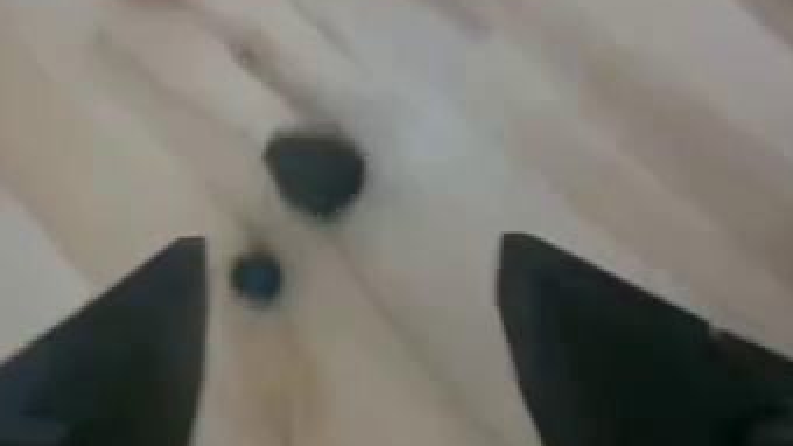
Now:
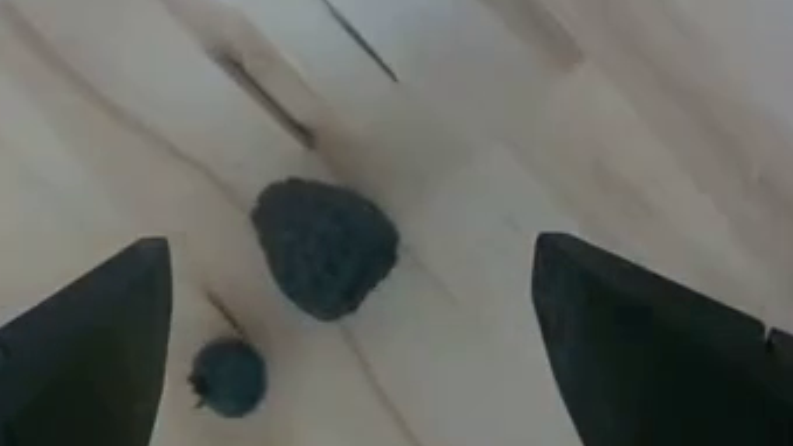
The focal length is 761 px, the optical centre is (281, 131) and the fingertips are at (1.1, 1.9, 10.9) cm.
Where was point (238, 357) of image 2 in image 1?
[260, 255]
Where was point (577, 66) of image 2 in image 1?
[487, 34]
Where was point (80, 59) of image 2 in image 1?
[147, 66]
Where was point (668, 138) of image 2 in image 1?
[559, 77]
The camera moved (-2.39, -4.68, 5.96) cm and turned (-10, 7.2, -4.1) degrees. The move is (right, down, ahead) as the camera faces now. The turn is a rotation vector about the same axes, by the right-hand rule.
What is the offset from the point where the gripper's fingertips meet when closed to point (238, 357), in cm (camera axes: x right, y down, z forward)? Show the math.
Same point in image 1: (260, 255)
Lens distortion: small
With the camera's turn undone = (260, 255) rotated by (10, -7.2, 4.1) degrees = (160, 116)
Disparity in y = 116 - 357 = -241 px
Pixels from centre = 116 - 131 = -15 px
Depth = (focal length * move down - pixels from centre * move ahead) / disparity = (761 * (-4.68) - (-15) * 5.96) / (-241) = (-3561.48 - (-89.4)) / (-241) = -3472.08 / (-241) = 14.4 cm
Right of the camera = (x - centre x) * depth / focal length = (238 - 281) * 14.4 / 761 = -0.8 cm
Down from the camera = (y - centre y) * depth / focal length = (357 - 131) * 14.4 / 761 = 4.3 cm
Offset = (right, down, depth) - fingertips = (-0.8, 4.3, 14.4) - (1.1, 1.9, 10.9) = (-1.9, 2.4, 3.5) cm
Would the fingertips close on that exact spot? no
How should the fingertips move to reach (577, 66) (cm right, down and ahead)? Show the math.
Same point in image 1: (487, 34)
Lens distortion: small
With the camera's turn undone = (487, 34) rotated by (10, -7.2, 4.1) degrees = (404, -89)
Disparity in x = 404 - 577 = -173 px
Pixels from centre = 404 - 281 = 123 px
Depth = (focal length * move right - pixels from centre * move ahead) / disparity = (761 * (-2.39) - 123 * 5.96) / (-173) = (-1818.79 - 733.08) / (-173) = -2551.87 / (-173) = 14.8 cm
Right of the camera = (x - centre x) * depth / focal length = (577 - 281) * 14.8 / 761 = 5.8 cm
Down from the camera = (y - centre y) * depth / focal length = (66 - 131) * 14.8 / 761 = -1.3 cm
Offset = (right, down, depth) - fingertips = (5.8, -1.3, 14.8) - (1.1, 1.9, 10.9) = (4.7, -3.2, 3.9) cm
Would the fingertips close on that exact spot? no
